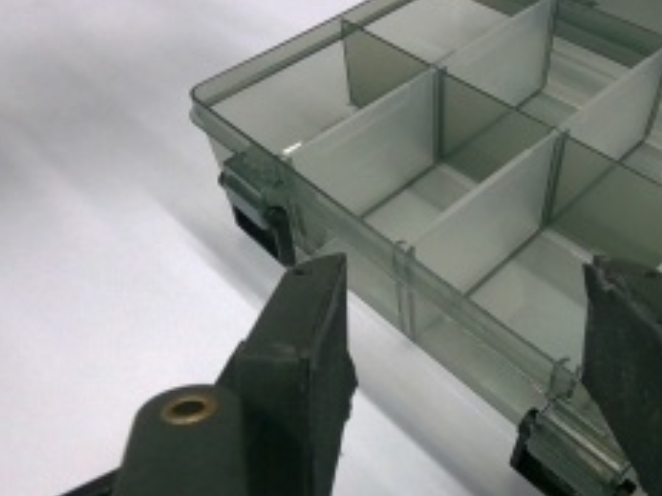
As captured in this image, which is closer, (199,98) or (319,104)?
(199,98)

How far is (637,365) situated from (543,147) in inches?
4.07

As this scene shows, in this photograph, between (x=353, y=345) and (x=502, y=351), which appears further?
(x=353, y=345)

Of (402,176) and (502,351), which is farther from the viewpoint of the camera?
(402,176)

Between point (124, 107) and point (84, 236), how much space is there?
74 millimetres

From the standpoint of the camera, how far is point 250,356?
0.075 meters

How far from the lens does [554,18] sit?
0.228 m

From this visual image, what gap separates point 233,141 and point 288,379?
0.426ft

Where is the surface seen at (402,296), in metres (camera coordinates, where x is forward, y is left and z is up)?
(0.164, -0.019, -0.013)

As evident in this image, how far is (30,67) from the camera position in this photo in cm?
30.7

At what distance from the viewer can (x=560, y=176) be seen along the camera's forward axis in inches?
7.21

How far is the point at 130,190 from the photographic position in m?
0.242

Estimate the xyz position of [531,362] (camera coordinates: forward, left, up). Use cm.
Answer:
(12.8, -4.3, -2.5)

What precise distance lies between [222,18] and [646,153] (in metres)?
0.213

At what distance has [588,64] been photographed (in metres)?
0.230

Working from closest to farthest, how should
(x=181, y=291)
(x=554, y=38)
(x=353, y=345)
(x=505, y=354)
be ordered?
(x=505, y=354) → (x=353, y=345) → (x=181, y=291) → (x=554, y=38)

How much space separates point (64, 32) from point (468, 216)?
0.251 m

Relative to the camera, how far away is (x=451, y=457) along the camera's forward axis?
15.7 cm

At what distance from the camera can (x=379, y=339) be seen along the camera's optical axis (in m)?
0.184

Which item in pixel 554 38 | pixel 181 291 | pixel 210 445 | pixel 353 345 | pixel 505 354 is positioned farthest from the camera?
pixel 554 38

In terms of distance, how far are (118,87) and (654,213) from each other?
0.229m

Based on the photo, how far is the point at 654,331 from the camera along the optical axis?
0.246ft

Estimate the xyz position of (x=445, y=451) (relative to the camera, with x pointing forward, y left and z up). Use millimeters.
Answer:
(158, -30, -53)
